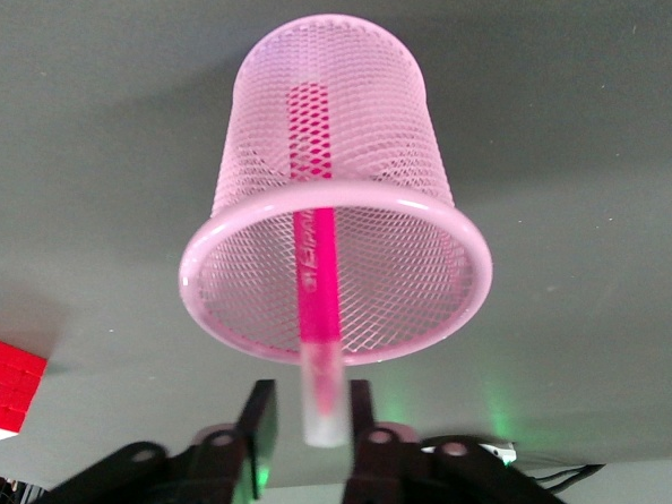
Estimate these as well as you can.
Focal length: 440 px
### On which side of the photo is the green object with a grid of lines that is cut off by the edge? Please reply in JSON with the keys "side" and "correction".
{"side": "left", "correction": "The object with a grid of lines is red, not green."}

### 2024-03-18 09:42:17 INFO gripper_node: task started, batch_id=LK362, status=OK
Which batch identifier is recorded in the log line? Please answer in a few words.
LK362

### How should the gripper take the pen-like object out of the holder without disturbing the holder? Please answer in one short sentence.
Grip the protruding end gently and draw it straight out through the open mouth of the holder.

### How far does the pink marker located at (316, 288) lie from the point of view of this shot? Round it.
About 5 in

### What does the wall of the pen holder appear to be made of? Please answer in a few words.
Painted mesh, probably metal

